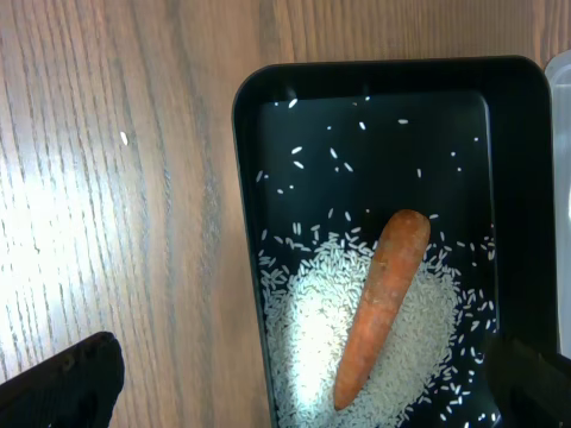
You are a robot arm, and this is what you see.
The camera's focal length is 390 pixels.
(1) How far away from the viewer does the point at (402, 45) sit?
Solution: 24.3 cm, roughly.
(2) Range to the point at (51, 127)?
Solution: 20.4 cm, roughly.
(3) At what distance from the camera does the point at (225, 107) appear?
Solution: That's 22.2 cm.
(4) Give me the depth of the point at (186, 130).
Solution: 21.8 cm or so.
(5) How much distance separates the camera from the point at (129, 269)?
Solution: It's 21.8 cm away.
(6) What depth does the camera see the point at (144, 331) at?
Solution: I'd estimate 22.2 cm.
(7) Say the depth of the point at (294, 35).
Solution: The depth is 22.7 cm.
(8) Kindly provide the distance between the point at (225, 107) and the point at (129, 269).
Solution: About 10.6 cm apart.
